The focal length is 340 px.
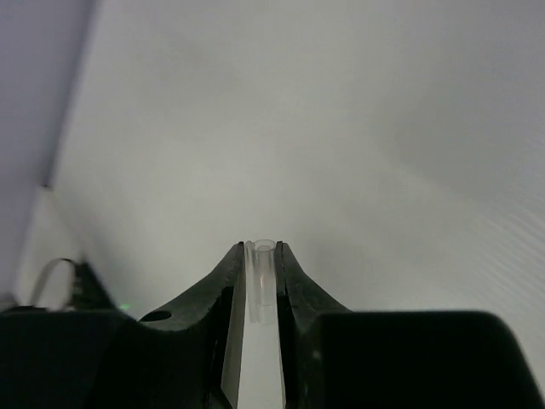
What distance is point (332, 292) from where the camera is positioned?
0.892ft

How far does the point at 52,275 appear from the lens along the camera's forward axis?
0.59m

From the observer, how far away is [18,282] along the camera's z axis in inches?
26.88

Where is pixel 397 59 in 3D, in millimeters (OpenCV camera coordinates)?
(87, -104, 235)

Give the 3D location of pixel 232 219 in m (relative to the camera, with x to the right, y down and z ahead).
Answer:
(-0.042, 0.012, 0.332)

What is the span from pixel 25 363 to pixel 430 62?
0.839ft

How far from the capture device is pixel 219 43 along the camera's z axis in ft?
1.09

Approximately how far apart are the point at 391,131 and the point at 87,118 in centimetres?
44.6

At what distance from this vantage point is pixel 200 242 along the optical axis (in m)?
0.36

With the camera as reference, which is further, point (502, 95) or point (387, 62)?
point (387, 62)

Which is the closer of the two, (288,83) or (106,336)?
(106,336)

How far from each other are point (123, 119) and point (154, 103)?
6.7cm

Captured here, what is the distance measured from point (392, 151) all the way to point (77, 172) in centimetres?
47.8

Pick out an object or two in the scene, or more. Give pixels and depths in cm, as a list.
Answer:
- pen cap (266,271): 15.0 cm

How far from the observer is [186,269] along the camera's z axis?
1.230 ft

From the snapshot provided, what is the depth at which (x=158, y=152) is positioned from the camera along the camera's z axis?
395 millimetres

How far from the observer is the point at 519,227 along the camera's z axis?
0.20m

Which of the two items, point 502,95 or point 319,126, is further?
point 319,126
